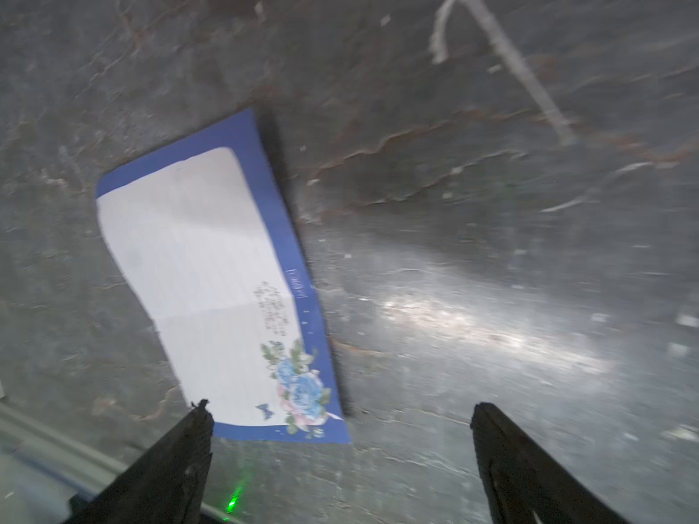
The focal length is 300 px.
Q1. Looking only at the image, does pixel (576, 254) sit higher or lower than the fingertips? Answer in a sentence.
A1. Pixel (576, 254) is higher in the image.

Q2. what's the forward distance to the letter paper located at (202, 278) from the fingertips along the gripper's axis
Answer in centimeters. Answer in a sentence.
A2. The approach-axis offset between the TCP and the letter paper located at (202, 278) is 8.7 centimeters.

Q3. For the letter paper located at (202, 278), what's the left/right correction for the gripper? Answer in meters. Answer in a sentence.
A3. Lining my fingers up with the letter paper located at (202, 278) takes a sideways move of 0.080 meters left.

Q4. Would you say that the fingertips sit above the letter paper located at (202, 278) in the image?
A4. No.

